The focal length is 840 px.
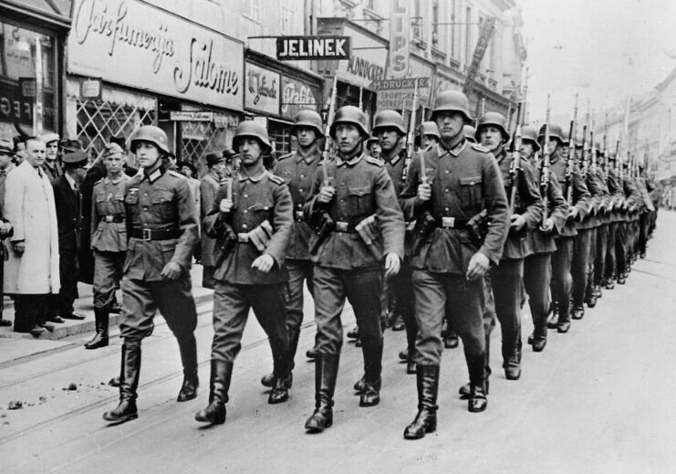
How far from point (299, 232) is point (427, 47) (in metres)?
25.9

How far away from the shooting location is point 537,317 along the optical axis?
27.6ft

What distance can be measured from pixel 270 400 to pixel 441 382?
156 centimetres

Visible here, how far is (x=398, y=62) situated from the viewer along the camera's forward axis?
26516 mm

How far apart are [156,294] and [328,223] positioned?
138 cm

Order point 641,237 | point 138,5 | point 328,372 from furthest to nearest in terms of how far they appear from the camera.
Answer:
point 641,237 → point 138,5 → point 328,372

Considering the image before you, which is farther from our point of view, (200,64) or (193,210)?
(200,64)

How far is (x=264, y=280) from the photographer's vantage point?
5.99m

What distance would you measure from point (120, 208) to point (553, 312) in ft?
17.8

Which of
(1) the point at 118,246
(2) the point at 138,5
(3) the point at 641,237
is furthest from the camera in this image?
(3) the point at 641,237

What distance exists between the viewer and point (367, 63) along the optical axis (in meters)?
25.9

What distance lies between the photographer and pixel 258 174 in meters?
6.16

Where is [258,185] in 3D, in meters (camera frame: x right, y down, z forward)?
(-0.57, -0.37, 6.10)

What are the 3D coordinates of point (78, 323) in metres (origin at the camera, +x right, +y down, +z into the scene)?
(-2.88, 0.96, 9.33)

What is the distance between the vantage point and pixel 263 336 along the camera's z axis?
9.05 metres

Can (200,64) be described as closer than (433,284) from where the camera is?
No

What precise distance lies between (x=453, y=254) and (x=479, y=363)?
88 cm

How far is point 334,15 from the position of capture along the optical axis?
2372 cm

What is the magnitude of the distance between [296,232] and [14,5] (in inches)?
257

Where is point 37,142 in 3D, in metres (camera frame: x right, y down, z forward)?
(-3.17, -1.00, 8.91)

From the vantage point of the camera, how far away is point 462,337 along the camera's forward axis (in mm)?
6098

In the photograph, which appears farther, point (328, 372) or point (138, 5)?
point (138, 5)

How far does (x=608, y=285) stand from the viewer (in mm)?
13805
